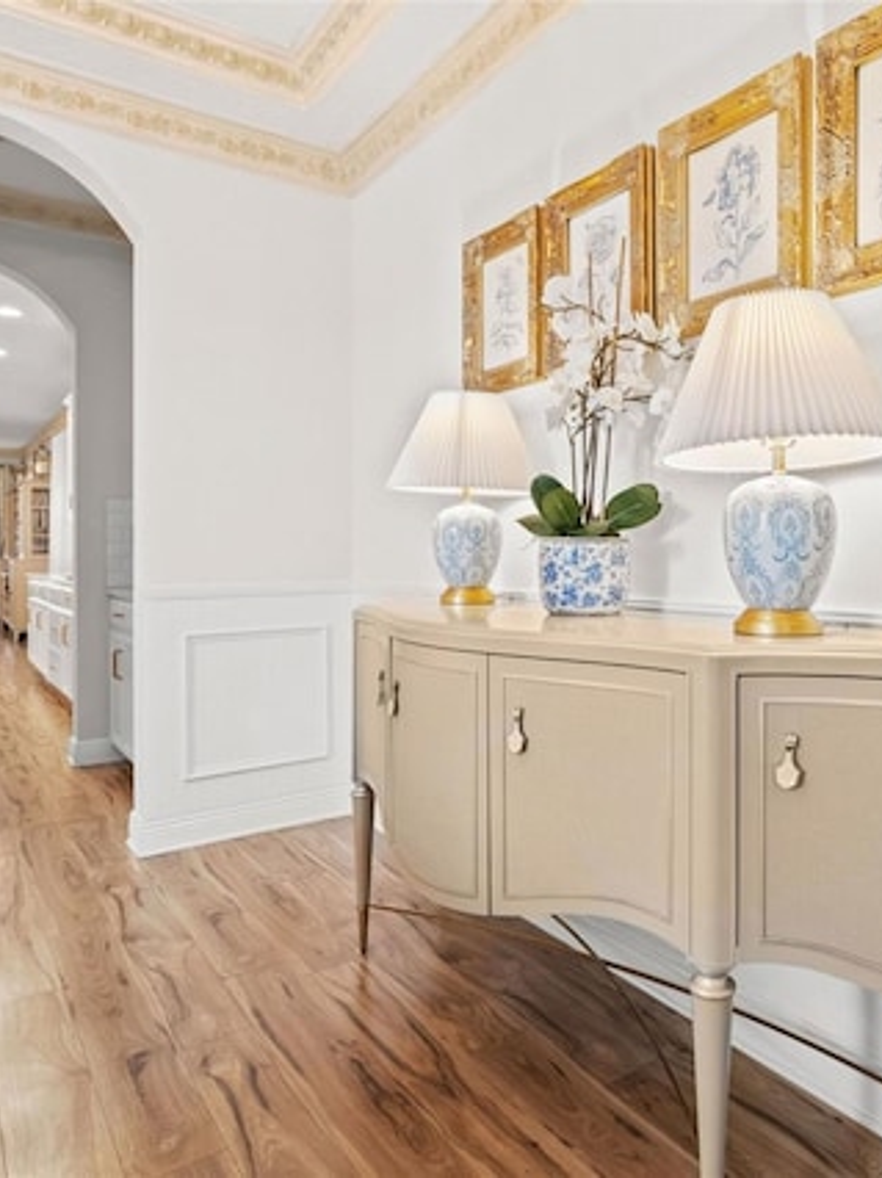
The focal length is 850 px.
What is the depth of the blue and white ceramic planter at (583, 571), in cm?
173.1
